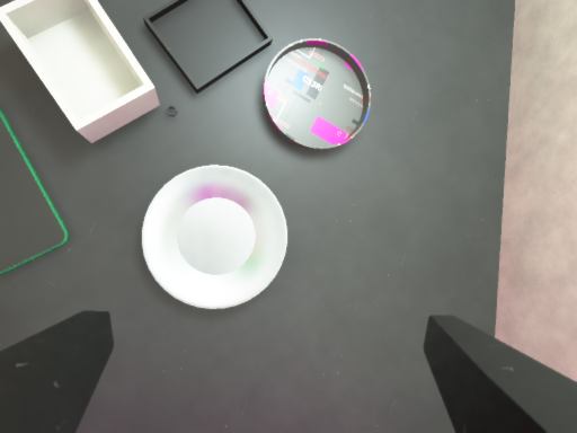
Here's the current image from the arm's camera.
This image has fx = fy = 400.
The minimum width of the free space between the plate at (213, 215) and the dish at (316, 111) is 0.06 meters.
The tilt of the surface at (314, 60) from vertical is 90°.
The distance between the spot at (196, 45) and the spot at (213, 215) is 0.18 meters.
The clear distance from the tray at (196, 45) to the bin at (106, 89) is 0.03 meters.
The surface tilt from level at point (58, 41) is 0°.
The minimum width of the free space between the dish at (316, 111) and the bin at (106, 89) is 0.11 meters.
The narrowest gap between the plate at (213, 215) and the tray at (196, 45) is 0.08 meters.
